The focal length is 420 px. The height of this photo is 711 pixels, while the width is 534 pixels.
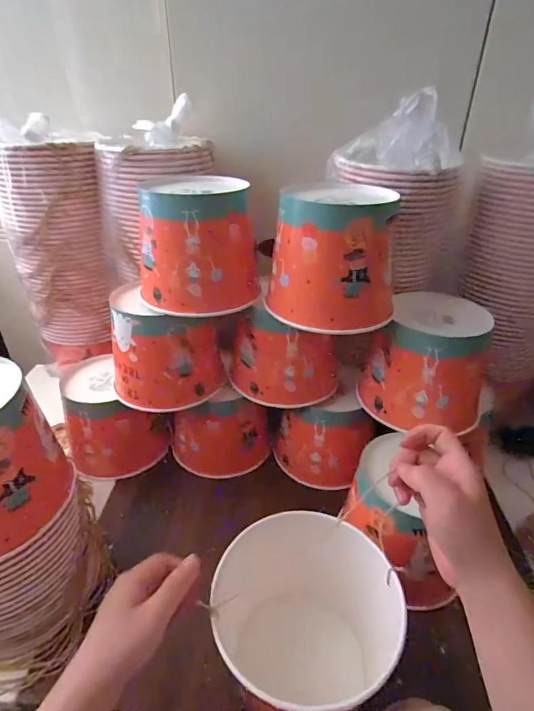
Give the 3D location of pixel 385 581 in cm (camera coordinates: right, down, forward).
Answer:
(11.0, 20.9, 38.9)

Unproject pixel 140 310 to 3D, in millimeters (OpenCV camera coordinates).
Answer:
(-155, -55, 514)

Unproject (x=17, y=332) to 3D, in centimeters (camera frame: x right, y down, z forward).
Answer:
(-60.7, -5.5, 102.1)

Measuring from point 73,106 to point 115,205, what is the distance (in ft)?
4.767

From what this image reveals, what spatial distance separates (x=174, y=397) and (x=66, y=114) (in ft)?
5.483

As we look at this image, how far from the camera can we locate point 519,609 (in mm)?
279

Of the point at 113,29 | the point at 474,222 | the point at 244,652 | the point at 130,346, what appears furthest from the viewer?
the point at 113,29

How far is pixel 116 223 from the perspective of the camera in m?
0.613

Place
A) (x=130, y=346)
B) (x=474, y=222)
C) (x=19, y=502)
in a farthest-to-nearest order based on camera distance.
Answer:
1. (x=474, y=222)
2. (x=130, y=346)
3. (x=19, y=502)

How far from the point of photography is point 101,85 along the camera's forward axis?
5.531 feet

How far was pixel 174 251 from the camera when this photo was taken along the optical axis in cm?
47.6

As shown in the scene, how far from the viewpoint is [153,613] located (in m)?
0.323

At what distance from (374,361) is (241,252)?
0.728ft

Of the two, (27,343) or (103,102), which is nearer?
(27,343)

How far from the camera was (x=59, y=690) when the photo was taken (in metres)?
0.293

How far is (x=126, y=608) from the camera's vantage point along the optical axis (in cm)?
32.2

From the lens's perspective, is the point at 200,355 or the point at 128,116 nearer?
the point at 200,355

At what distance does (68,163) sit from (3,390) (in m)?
0.367

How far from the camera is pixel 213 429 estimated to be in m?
0.634

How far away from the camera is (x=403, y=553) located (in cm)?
45.0

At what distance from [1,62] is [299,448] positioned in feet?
5.314

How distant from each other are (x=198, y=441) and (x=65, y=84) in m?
1.682

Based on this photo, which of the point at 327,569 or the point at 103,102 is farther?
the point at 103,102
